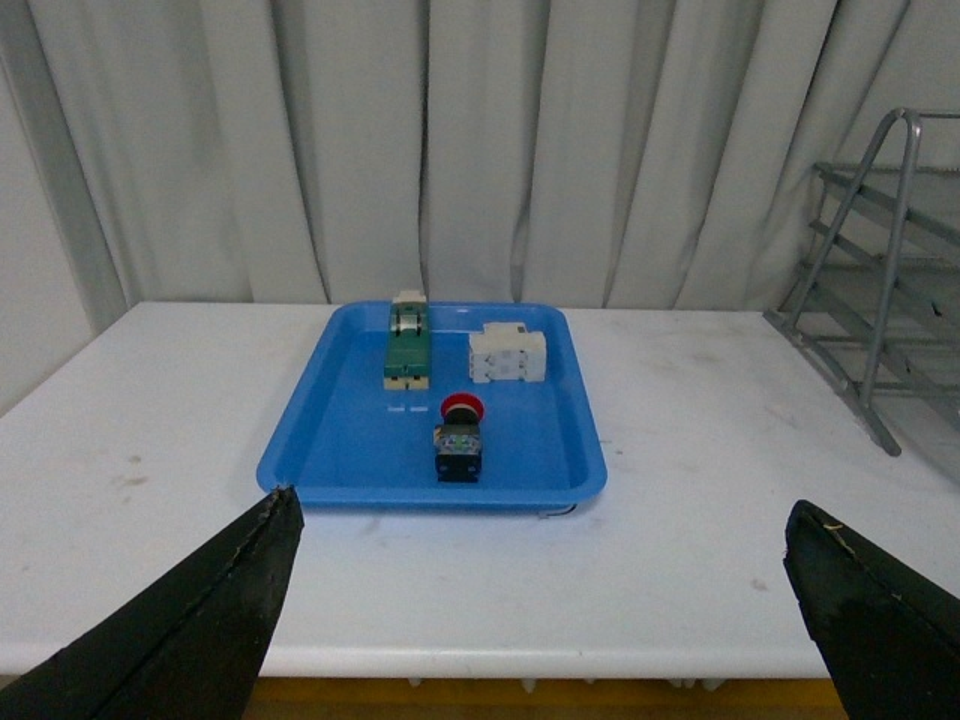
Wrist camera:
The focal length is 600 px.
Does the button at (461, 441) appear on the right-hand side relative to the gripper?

no

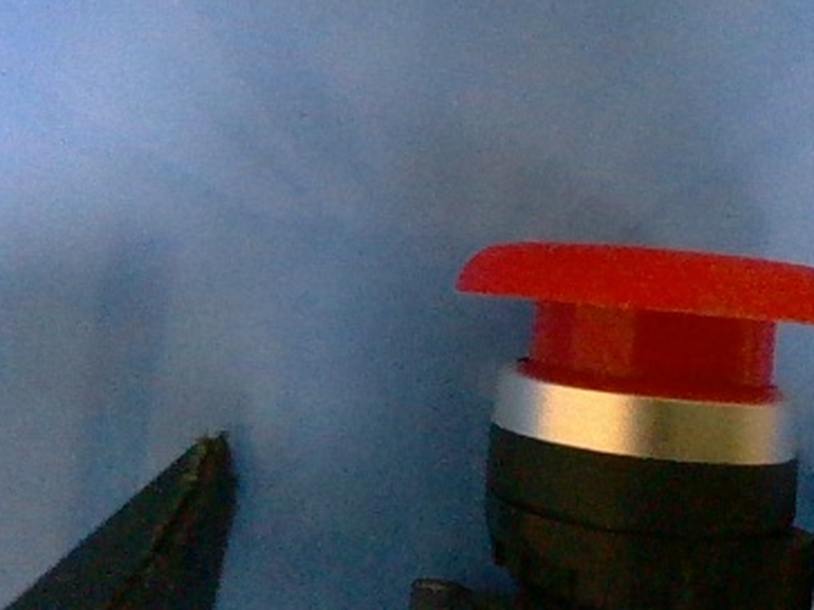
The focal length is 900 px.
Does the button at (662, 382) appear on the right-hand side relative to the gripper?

yes

